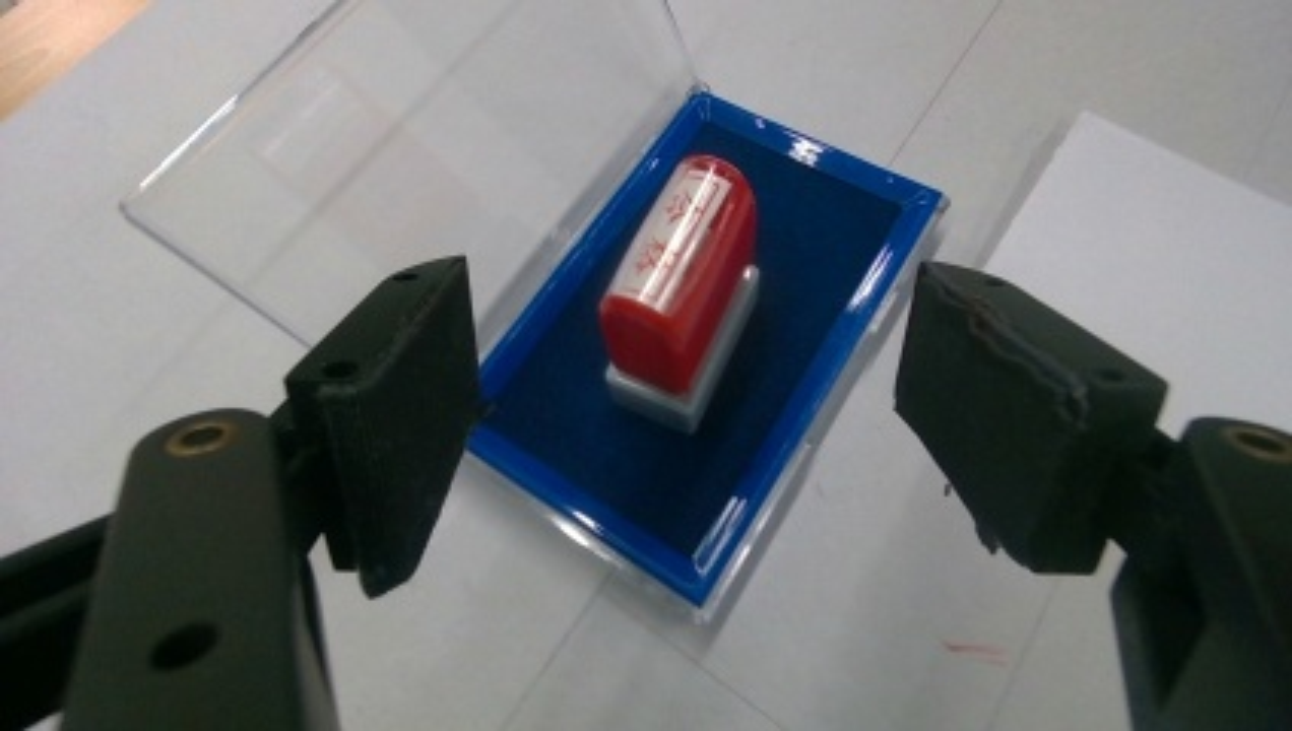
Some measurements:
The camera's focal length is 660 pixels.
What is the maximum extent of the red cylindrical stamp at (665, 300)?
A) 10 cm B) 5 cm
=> B
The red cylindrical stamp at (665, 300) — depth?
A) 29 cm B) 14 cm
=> B
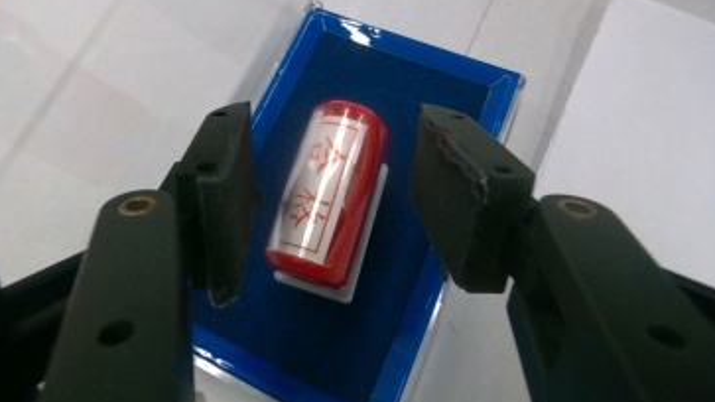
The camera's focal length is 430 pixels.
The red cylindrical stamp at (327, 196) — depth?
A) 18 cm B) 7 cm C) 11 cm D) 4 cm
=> C
